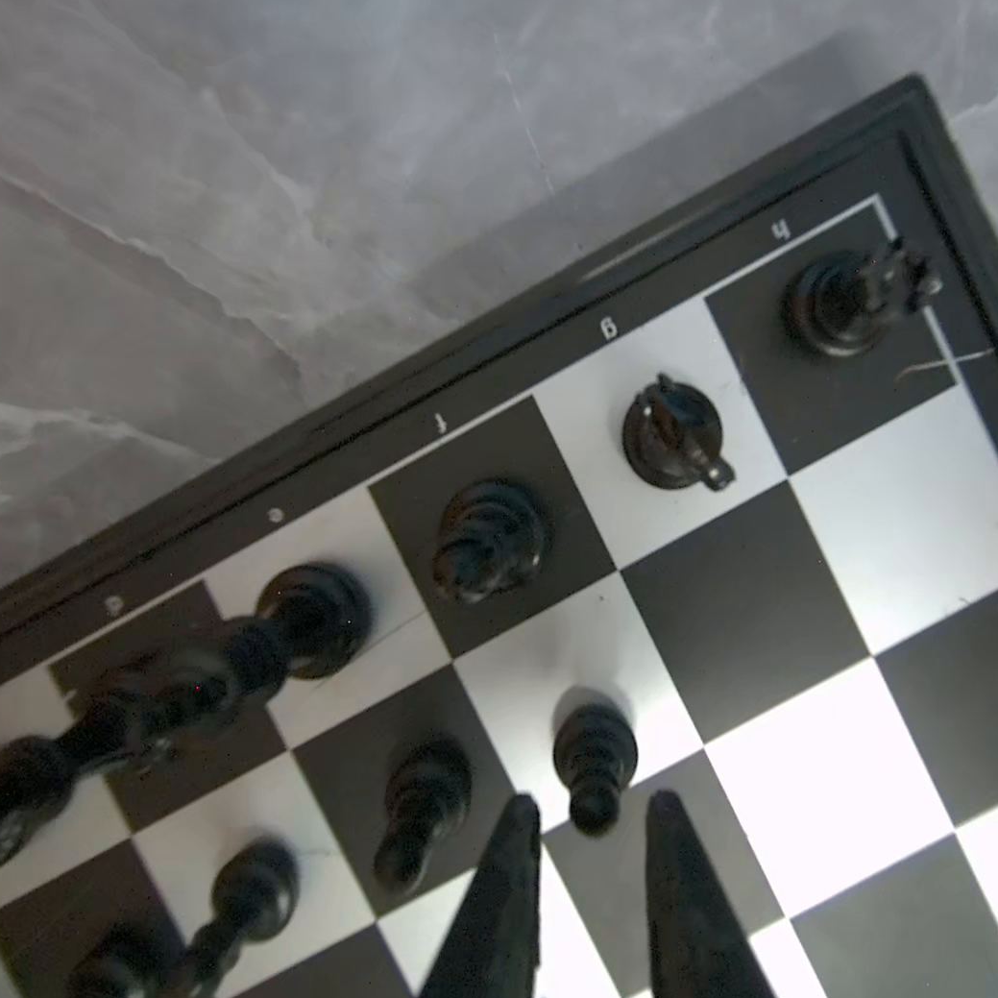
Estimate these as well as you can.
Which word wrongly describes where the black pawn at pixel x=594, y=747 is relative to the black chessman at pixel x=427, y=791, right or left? left
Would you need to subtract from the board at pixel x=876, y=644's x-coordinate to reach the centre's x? yes
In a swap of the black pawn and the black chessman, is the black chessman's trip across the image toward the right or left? right
